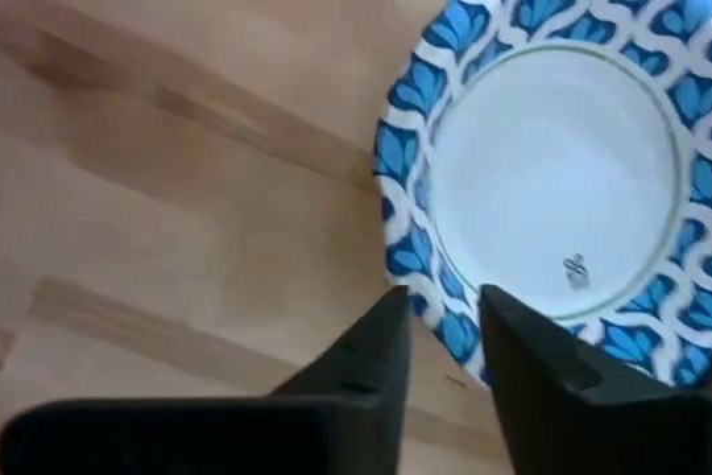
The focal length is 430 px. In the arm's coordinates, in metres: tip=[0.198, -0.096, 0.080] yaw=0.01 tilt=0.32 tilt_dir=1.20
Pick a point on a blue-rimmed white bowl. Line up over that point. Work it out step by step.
Blue-rimmed white bowl: pixel (587, 186)
Spot straight below the gripper: (433, 290)
Gap right in the image ≈ 0.081 m
Gap up in the image ≈ 0.036 m
Image right, in the arm's axes = (cos(yaw), sin(yaw)) = (cos(0.01), sin(0.01)) = (1.000, 0.010)
Image up, in the arm's axes = (-sin(yaw), cos(yaw)) = (-0.010, 1.000)
Move = gap right · image right + gap up · image up = 0.081 · (1.000, 0.010) + 0.036 · (-0.010, 1.000) = (0.081, 0.037) m
New position = tip + move = (0.198, -0.096) + (0.081, 0.037) = (0.279, -0.059) m
Distance to move = √(0.081² + 0.037²) = 0.089 m
Lined up to begin with (within 0.02 m)? 0.089 ≥ 0.02, so no
